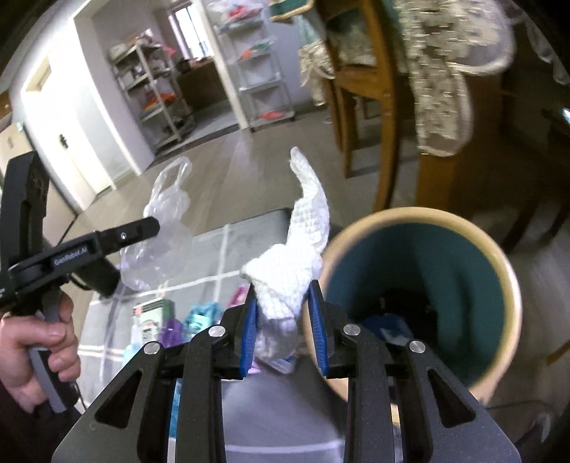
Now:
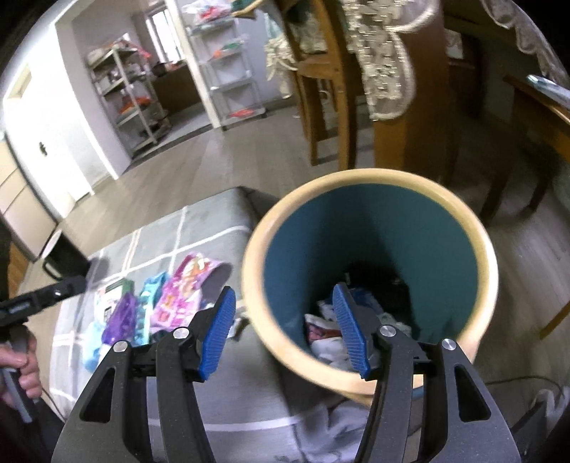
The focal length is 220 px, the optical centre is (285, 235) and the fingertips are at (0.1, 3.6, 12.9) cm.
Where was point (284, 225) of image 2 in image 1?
[340, 261]
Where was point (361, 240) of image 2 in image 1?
[400, 270]
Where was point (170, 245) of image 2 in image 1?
[214, 268]
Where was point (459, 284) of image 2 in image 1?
[486, 320]
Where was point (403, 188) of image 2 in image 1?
[447, 228]
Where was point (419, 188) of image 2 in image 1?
[461, 230]
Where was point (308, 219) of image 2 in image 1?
[358, 252]
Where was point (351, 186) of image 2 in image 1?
[400, 224]
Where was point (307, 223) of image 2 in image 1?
[357, 255]
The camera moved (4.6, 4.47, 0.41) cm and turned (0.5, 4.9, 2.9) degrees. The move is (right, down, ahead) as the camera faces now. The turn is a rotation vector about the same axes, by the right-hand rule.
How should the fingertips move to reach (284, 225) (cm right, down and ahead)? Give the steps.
Match in image 1: (340, 261)
Lens distortion: small
Without the rotation = (340, 261) rotated by (-0.5, -4.9, -2.9) degrees = (322, 260)
Parallax in x = 322 - 284 = 38 px
Pixels from centre = 322 - 285 = 37 px
Depth = (focal length * move right - pixels from centre * move ahead) / parallax = (220 * 4.6 - 37 * 0.41) / 38 = (1012 - 15.17) / 38 = 996.83 / 38 = 26.2 cm
Right of the camera = (x - centre x) * depth / focal length = (284 - 285) * 26.2 / 220 = -0.1 cm
Down from the camera = (y - centre y) * depth / focal length = (225 - 235) * 26.2 / 220 = -1.2 cm
Offset = (right, down, depth) - fingertips = (-0.1, -1.2, 26.2) - (0.1, 3.6, 12.9) = (-0.2, -4.8, 13.3) cm
Is that point where the fingertips would close? no
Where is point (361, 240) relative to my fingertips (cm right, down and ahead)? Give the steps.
Match in image 1: (400, 270)
Lens distortion: too large to triangulate
Depth by eye ≈ 34.4 cm
Right of the camera ≈ 12.3 cm
Down from the camera ≈ 0.8 cm
Offset = (right, down, depth) - fingertips = (12.3, 0.8, 34.4) - (0.1, 3.6, 12.9) = (12.2, -2.8, 21.5) cm
Is that point where the fingertips would close? no
